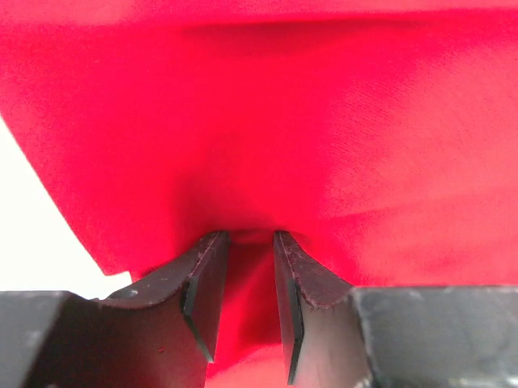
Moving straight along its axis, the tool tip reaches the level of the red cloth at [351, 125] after 0.7 inches.
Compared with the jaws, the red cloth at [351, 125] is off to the right.
